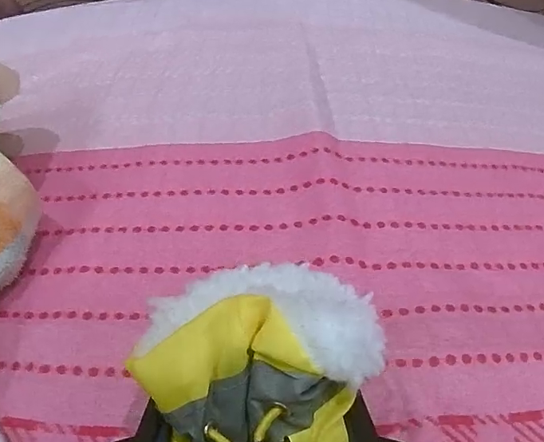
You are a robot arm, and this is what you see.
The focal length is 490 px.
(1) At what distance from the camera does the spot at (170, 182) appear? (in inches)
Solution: It's 7.8 in away.
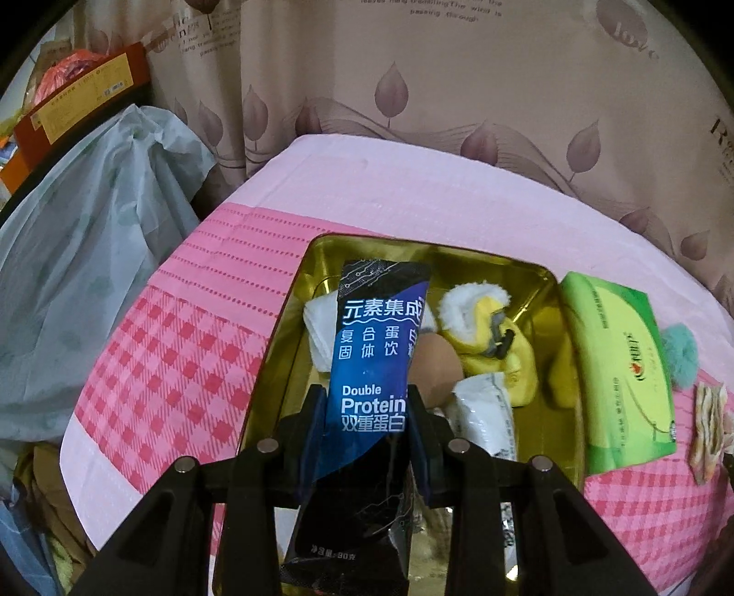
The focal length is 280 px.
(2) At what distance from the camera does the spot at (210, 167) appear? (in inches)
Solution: It's 21.2 in away.
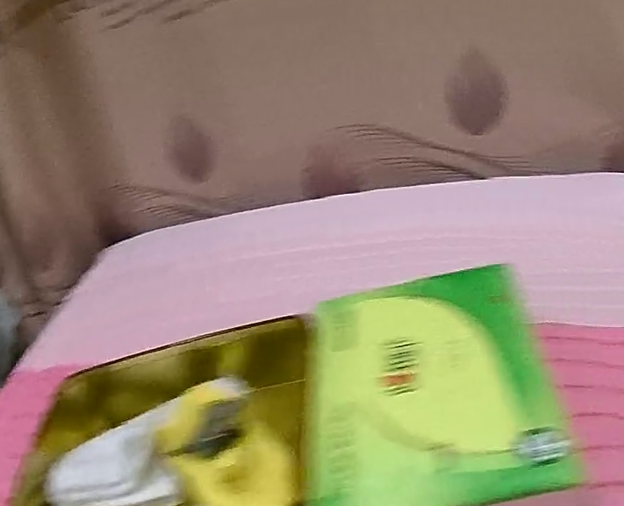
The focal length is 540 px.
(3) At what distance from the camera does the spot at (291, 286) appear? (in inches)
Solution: It's 15.9 in away.
